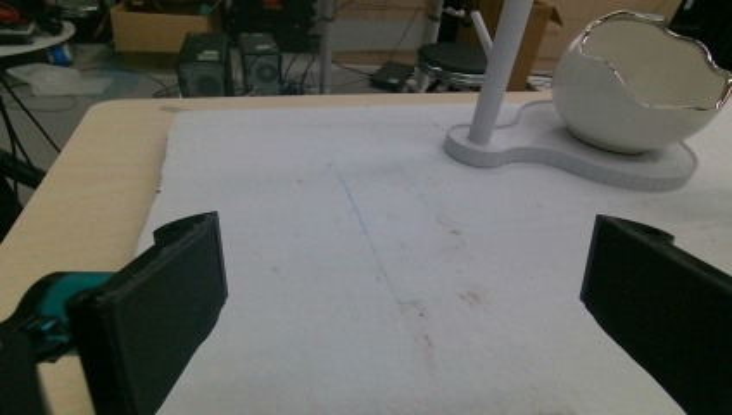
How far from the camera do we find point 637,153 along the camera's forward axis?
1.134 feet

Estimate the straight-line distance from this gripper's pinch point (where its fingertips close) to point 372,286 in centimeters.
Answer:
11.0

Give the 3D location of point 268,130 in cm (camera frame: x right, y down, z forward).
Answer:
(-9.2, -7.3, 35.4)

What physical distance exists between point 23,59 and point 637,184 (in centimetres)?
301.2

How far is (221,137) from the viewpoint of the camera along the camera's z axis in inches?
13.24

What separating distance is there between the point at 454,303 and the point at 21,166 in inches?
46.92

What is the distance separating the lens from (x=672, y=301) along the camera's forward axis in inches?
2.65

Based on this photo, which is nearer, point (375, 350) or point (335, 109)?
point (375, 350)

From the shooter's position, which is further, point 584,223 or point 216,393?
point 584,223

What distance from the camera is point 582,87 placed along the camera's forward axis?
0.320 meters

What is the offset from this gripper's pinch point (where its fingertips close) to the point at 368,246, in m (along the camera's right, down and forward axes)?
(-0.008, 0.017, 0.129)

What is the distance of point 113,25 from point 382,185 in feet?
8.181

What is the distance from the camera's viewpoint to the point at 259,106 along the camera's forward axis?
42.6cm

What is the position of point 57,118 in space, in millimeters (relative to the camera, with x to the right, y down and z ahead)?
(-1406, -406, 1694)

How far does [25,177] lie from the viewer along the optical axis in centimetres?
95.0

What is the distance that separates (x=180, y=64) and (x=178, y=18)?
1.009 m

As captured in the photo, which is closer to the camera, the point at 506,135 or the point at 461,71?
the point at 506,135

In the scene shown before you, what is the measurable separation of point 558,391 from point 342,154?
0.766ft

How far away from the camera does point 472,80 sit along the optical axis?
47.64 inches

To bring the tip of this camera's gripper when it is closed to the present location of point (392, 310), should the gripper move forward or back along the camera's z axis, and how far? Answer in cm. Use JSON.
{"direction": "forward", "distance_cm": 9.1}

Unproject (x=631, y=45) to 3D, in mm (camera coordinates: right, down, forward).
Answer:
(254, -155, 356)

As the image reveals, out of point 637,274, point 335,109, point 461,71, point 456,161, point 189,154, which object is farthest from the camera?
point 461,71

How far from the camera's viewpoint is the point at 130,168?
31.9cm

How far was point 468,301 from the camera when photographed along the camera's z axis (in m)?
0.214

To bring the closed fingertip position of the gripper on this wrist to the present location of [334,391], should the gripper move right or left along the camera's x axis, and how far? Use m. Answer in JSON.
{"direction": "left", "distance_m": 0.024}

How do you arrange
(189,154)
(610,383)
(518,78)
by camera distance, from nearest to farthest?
(610,383) → (189,154) → (518,78)

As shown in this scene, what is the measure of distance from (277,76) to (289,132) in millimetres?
1387
